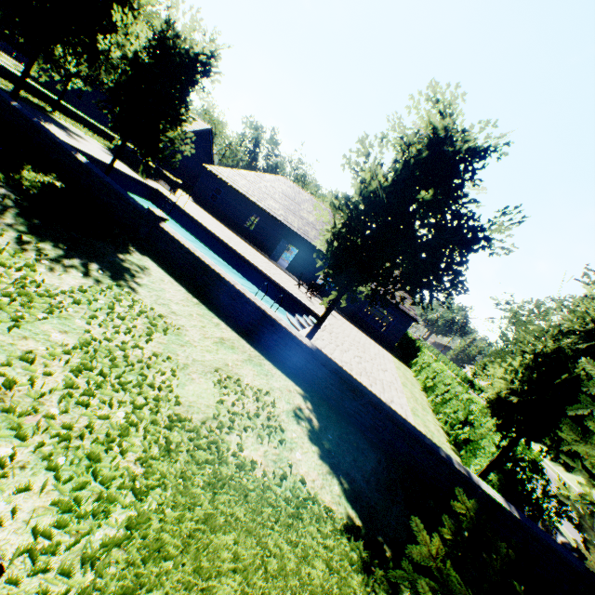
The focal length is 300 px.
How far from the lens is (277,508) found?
3.40 metres

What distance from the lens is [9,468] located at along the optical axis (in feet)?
7.30

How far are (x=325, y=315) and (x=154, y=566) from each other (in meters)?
6.56

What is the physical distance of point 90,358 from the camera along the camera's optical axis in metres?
3.59

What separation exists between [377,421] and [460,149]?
22.6ft

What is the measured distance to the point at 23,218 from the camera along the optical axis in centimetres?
551

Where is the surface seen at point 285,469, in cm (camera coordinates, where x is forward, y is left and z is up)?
(416, 16, -240)

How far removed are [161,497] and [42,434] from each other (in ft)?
3.82

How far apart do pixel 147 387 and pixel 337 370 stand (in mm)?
4427

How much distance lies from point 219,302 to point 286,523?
18.3 ft

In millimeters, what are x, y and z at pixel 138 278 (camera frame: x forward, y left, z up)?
(6441, 3432, 413)

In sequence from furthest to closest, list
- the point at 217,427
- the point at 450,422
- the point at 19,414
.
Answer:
the point at 450,422
the point at 217,427
the point at 19,414

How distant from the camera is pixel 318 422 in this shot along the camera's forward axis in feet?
19.6

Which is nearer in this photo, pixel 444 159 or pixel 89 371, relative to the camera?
pixel 89 371

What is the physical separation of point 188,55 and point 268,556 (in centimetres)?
1281

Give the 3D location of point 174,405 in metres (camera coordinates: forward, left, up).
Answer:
(3.84, 1.59, -1.40)

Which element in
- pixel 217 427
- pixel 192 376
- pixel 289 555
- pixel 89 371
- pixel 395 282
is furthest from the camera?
pixel 395 282

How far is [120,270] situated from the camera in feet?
20.4

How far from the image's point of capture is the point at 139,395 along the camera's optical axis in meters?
3.63

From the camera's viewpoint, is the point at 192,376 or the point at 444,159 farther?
the point at 444,159

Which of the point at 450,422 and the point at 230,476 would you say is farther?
the point at 450,422

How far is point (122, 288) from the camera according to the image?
560cm

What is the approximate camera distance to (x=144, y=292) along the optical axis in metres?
6.05
